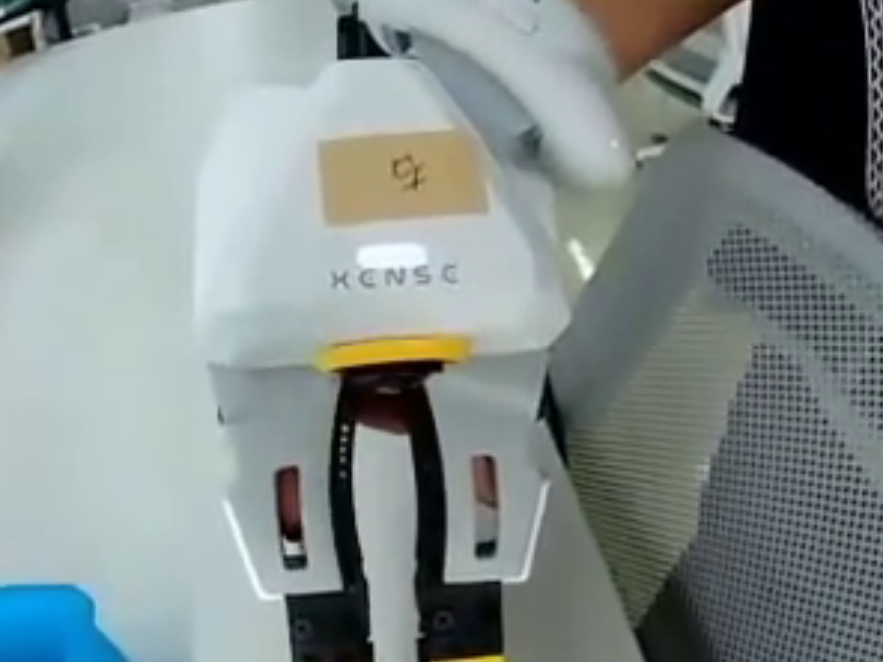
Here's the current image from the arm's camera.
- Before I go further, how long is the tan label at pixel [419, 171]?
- roughly 24 mm
